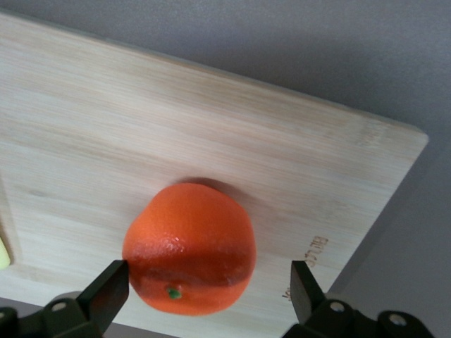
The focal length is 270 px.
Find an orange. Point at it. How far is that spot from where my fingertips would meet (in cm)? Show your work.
Where the fingertips would meet: at (210, 275), depth: about 16.4 cm
Orange: at (189, 246), depth: about 13.3 cm
Ahead = object depth - fingertip depth = 13.3 - 16.4 = -3.1 cm
Right of the fingertips: about -0.8 cm
Down from the fingertips: about -2.6 cm
Straight-line distance = sqrt(ahead^2 + right^2 + down^2) = sqrt((-3.1)^2 + (-0.8)^2 + (-2.6)^2) = 4.1 cm
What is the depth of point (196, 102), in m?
0.149
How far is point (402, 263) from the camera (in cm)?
21.0
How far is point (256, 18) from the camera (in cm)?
13.8
